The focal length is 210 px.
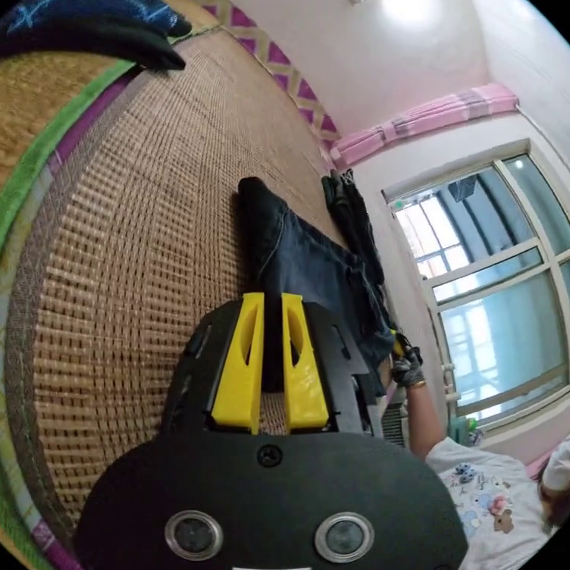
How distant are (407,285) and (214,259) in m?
1.55

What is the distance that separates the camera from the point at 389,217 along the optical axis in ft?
5.16

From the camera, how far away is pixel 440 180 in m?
1.50

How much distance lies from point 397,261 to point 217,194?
1570mm

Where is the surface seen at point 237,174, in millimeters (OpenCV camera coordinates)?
(-60, -143, 252)

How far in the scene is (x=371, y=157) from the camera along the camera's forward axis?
176.5 centimetres

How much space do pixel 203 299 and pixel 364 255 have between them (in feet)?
2.16

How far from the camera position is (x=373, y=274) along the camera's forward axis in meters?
0.73

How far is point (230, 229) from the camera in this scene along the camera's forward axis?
0.20m

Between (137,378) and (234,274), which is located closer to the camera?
(137,378)

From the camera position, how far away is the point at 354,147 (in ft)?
5.58

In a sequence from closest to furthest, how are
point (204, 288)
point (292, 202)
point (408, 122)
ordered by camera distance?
point (204, 288), point (292, 202), point (408, 122)

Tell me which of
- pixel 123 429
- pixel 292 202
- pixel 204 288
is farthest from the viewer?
pixel 292 202

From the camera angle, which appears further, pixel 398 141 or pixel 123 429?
pixel 398 141

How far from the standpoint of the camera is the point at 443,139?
1.38 metres

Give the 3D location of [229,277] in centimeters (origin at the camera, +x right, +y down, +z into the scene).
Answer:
(-4.8, -0.6, 18.1)

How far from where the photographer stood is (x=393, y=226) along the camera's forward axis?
1.54m

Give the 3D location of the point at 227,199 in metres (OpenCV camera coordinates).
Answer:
(-0.062, -0.093, 0.216)

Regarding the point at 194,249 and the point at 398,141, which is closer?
the point at 194,249

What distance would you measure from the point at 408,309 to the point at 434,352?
351 millimetres

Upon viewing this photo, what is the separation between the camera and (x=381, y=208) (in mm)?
1625

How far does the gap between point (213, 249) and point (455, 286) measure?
5.888 feet

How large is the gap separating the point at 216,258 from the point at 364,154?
2.15m
